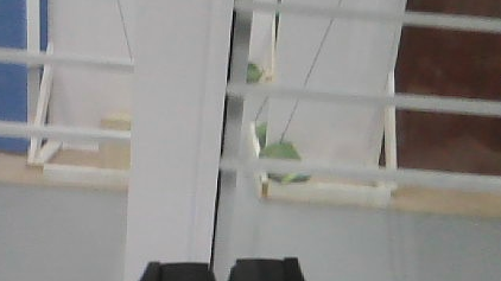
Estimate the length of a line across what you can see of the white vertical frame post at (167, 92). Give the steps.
True size ~ 7.6 cm
Edges: (133, 91), (225, 95)
Size in pixels = sqrt((225 - 133)**2 + (95 - 91)**2) = 92 px
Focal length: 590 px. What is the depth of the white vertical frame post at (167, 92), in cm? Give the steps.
Depth = focal length * true size / size in pixels = 590 * 7.6 / 92 = 48.7 cm
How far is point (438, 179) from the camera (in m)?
0.512
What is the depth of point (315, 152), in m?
0.515
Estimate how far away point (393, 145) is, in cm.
51.1
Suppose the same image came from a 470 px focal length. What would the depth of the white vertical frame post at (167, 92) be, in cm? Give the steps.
Depth = focal length * true size / size in pixels = 470 * 7.6 / 92 = 38.8 cm
